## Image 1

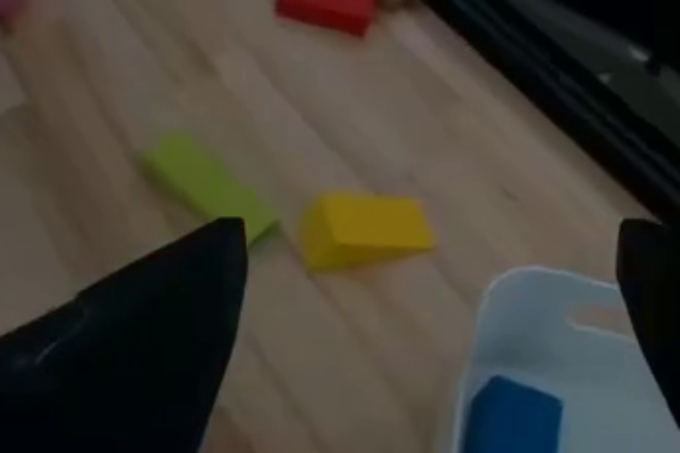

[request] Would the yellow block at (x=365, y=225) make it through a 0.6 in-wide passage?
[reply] no
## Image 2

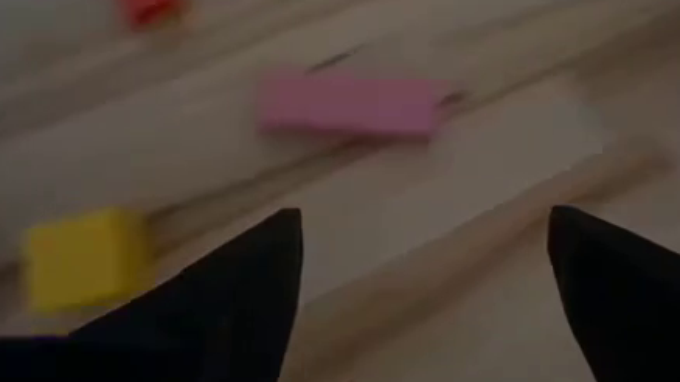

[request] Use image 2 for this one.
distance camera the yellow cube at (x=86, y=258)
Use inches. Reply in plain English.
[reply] The yellow cube at (x=86, y=258) has a depth from the camera of 6.8 in.
